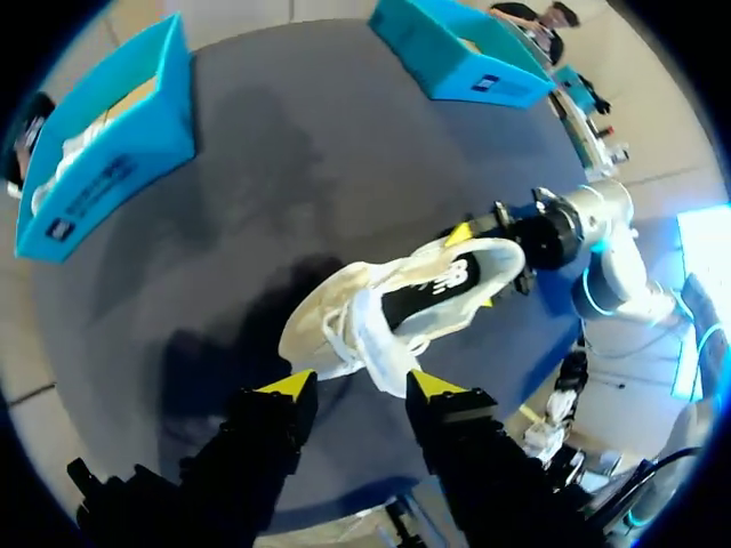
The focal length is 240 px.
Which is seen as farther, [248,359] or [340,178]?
[340,178]

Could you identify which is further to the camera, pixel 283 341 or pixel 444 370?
pixel 444 370

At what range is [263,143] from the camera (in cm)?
27.5

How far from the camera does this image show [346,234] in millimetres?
302

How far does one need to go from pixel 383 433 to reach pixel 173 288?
14.01 inches

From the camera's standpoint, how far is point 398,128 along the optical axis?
0.327 m

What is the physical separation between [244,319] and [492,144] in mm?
532

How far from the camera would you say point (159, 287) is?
235mm

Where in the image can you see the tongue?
(383, 353)

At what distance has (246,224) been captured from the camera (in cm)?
27.0

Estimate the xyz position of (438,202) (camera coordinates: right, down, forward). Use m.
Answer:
(0.112, -0.116, 0.338)

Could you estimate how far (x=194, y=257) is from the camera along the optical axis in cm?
25.1

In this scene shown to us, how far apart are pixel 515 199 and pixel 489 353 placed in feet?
0.979

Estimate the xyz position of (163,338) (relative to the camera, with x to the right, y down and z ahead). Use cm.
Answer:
(-26.6, 7.9, 23.4)

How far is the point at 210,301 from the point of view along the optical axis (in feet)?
0.838

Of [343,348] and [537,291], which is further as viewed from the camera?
[537,291]

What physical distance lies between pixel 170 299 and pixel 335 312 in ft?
0.735

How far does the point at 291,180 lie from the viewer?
0.936 feet
